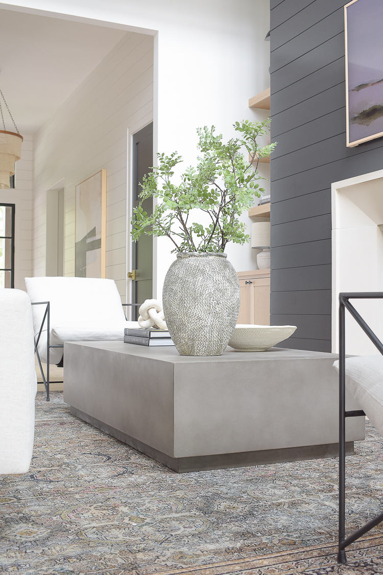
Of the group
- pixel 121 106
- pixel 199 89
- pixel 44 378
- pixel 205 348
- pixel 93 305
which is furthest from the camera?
pixel 121 106

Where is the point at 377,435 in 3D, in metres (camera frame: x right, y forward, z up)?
(0.79, 2.35, -0.62)

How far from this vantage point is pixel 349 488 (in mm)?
1614

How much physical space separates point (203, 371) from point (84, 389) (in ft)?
3.27

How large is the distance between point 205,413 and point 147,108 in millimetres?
4327

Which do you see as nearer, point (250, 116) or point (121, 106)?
point (250, 116)

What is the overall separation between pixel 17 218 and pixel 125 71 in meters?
5.00

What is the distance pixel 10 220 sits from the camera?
10266mm

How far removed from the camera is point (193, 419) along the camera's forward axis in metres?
1.74

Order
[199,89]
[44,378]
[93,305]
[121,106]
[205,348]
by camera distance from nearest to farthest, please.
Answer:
1. [205,348]
2. [44,378]
3. [93,305]
4. [199,89]
5. [121,106]

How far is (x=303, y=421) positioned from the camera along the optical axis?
1.88m

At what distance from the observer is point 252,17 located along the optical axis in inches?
208

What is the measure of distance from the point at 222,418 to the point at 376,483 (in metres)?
0.50

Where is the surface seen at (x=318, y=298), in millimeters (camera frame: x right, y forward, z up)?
(869, 3795, -75)

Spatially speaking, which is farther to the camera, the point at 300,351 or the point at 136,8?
the point at 136,8

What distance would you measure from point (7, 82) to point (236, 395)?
7.33m

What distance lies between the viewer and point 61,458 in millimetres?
1960

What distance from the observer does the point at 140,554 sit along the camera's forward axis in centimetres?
116

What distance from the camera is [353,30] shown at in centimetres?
345

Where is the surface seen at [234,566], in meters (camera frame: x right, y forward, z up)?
(0.09, 1.10, -0.55)

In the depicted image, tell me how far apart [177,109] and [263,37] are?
1226 mm

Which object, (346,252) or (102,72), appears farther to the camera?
(102,72)

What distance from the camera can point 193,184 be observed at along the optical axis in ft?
6.82
